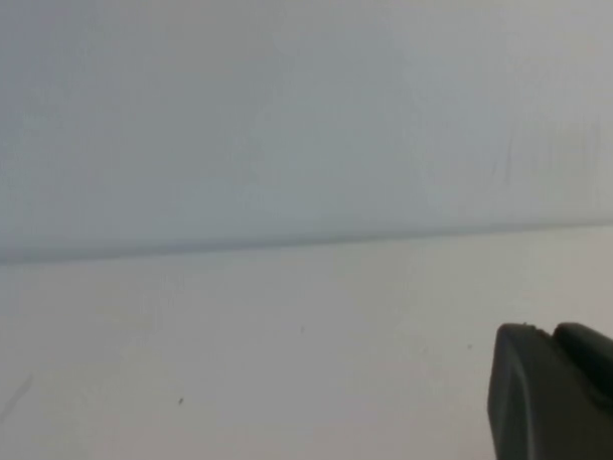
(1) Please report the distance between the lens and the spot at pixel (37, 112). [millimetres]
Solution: Roughly 730 mm.
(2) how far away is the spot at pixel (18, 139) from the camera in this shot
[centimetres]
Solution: About 74.4 cm.
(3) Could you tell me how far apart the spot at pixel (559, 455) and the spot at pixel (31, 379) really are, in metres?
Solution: Straight line: 0.598 m.
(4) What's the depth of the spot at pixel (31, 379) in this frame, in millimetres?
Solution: It's roughly 580 mm from the lens.
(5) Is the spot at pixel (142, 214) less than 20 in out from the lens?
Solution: no
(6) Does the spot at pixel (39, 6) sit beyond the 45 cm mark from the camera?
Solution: yes
